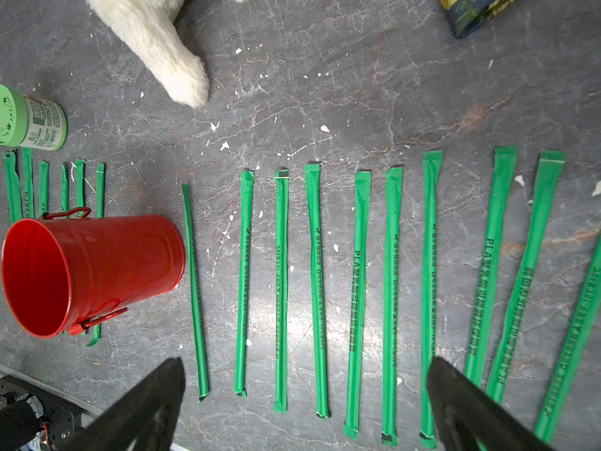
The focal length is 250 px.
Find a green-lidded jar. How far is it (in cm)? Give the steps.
Position in the image: (26, 121)
Edges: (17, 146), (33, 97)
Apparent size = sqrt((33 - 17)^2 + (146 - 97)^2) = 52 px
Physical size: about 6.5 cm
Depth = focal length * physical size / apparent size = 250 * 6.5 / 52 = 31.2 cm
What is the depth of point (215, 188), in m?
0.279
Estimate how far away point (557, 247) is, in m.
0.188
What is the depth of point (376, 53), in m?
0.218
